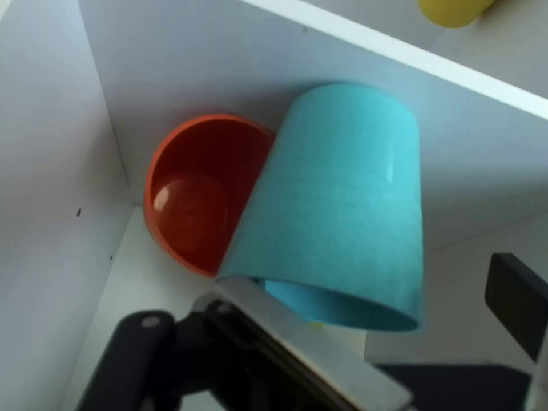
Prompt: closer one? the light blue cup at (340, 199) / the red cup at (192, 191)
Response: The light blue cup is closest.

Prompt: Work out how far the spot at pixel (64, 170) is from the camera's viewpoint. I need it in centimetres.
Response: The depth is 19.5 cm.

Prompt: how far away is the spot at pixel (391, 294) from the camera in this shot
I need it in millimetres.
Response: The camera is 128 mm from the spot at pixel (391, 294).

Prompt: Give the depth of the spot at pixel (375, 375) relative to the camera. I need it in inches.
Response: Around 3.1 in.

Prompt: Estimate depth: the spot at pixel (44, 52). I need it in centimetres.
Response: Somewhere near 14.7 cm.

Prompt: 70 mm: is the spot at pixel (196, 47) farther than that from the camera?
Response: Yes.

